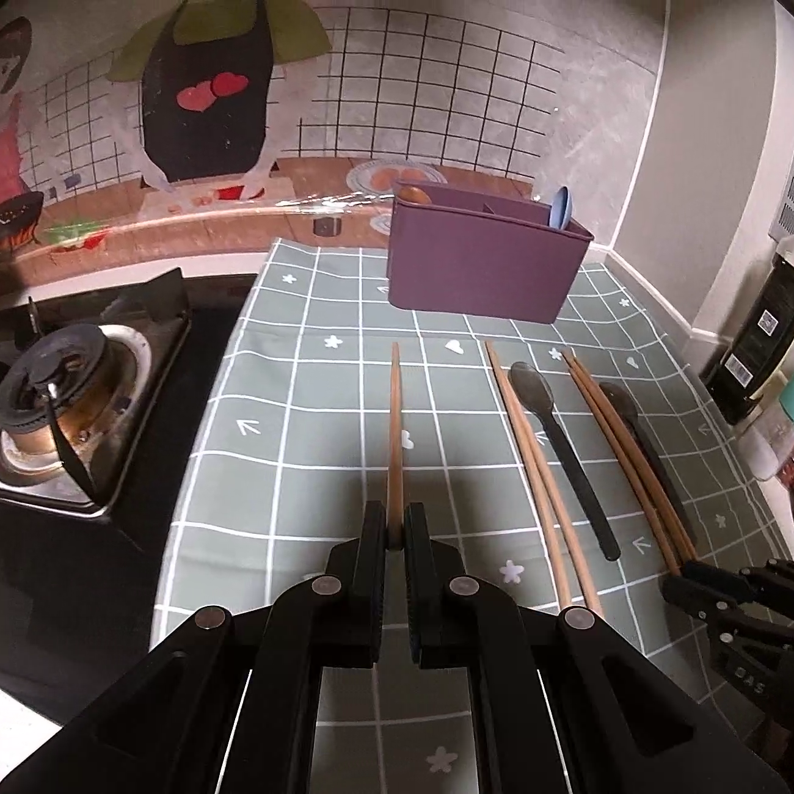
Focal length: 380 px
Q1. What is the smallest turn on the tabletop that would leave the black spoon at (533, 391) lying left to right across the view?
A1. 77°

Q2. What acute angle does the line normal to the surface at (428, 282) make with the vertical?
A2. 89°

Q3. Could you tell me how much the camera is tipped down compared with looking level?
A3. 44°

